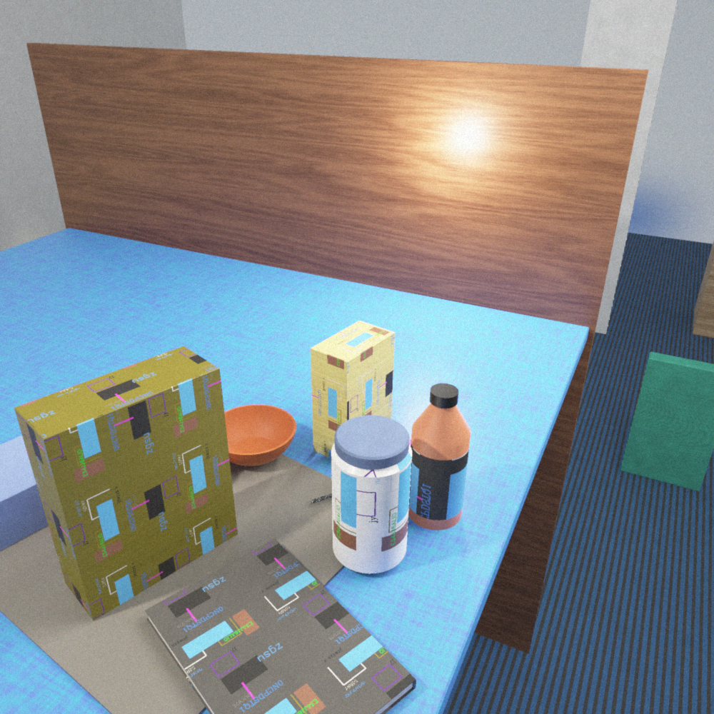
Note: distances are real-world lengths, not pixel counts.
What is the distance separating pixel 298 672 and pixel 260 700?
39 millimetres

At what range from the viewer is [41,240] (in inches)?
63.35

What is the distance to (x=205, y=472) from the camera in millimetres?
654

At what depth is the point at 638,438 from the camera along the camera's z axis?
7.179 ft

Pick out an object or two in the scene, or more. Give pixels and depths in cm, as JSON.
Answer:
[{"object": "jar", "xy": [370, 493], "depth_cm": 61.4}, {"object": "box", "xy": [132, 474], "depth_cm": 59.0}]

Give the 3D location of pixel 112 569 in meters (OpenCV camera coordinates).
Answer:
(-0.231, 0.201, 0.613)

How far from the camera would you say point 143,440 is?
1.922ft

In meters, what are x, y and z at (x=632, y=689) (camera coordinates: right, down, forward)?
(0.657, 0.793, 1.547)

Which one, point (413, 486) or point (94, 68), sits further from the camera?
point (94, 68)

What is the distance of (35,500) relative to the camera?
2.324 ft

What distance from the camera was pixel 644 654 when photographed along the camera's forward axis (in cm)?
163.1

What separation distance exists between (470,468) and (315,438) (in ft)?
0.672

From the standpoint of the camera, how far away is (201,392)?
61.4cm

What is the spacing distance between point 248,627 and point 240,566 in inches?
2.98

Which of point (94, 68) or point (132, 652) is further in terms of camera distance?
point (94, 68)

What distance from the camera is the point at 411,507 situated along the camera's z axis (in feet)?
2.428

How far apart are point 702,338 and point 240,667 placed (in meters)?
3.199
